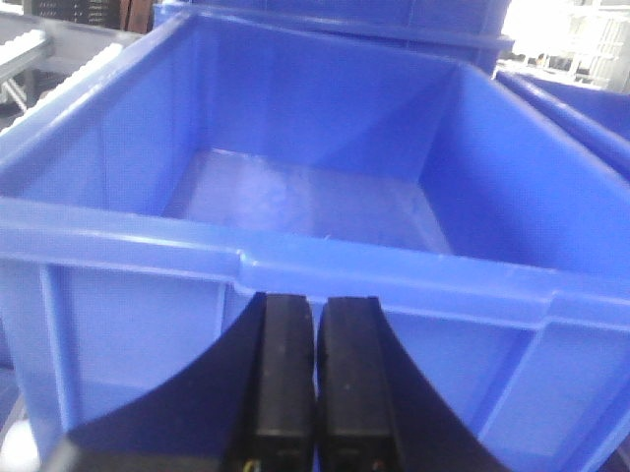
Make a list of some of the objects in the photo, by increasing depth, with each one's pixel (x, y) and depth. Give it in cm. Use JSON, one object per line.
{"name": "blue plastic bin", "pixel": [217, 161], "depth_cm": 61.2}
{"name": "blue plastic bin", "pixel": [482, 51], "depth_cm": 65.8}
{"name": "blue plastic bin", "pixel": [599, 120], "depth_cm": 66.0}

